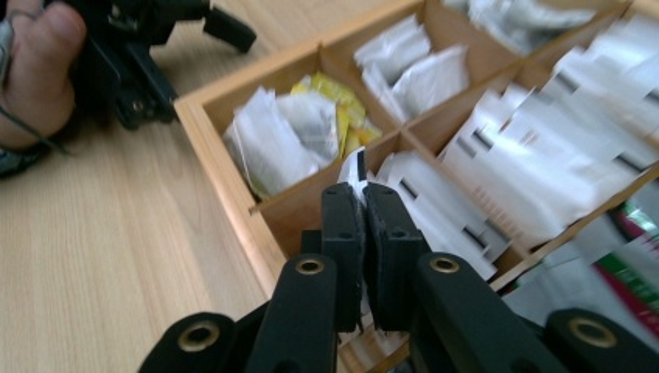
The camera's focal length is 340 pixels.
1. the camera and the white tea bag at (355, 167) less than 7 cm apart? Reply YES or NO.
NO.
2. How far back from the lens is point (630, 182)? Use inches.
4.7 in.
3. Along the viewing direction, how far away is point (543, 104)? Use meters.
0.138 m.
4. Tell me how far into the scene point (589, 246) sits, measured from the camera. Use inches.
4.1 in.
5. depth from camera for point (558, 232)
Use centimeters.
11.1 cm.
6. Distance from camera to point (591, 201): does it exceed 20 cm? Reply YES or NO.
NO.
